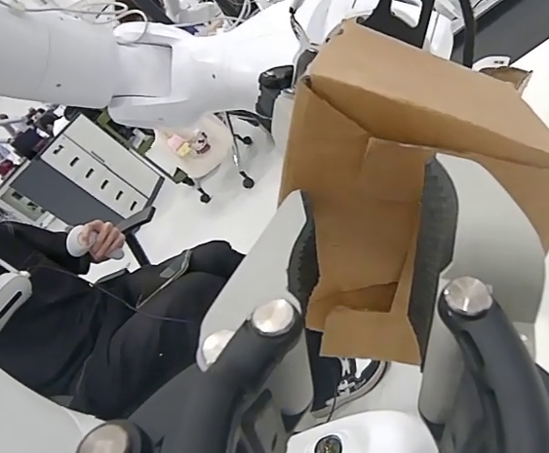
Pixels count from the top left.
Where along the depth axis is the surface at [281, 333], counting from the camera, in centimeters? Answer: 8.6 cm
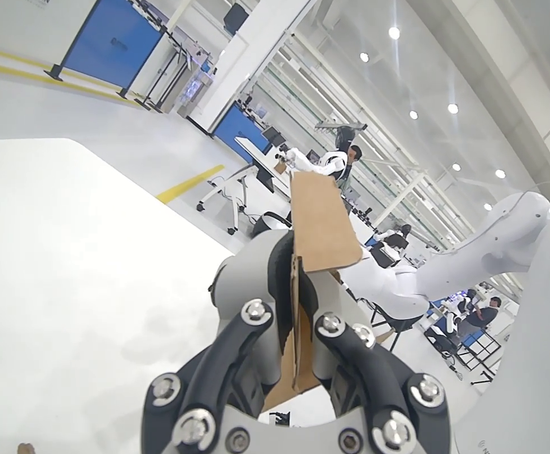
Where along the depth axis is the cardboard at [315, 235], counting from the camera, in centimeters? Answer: 11.5 cm
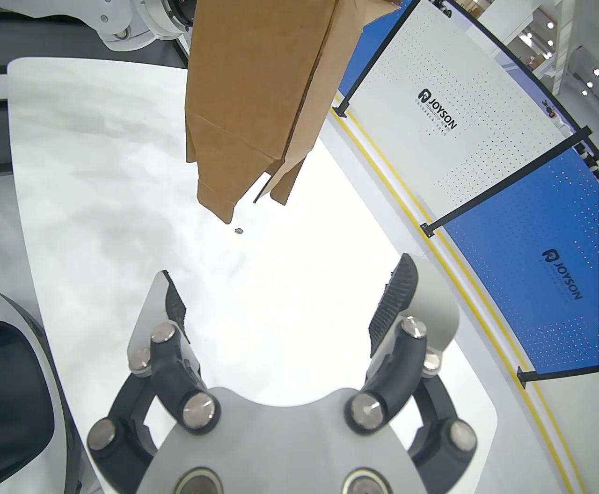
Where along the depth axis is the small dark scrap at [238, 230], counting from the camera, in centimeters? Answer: 37.2 cm
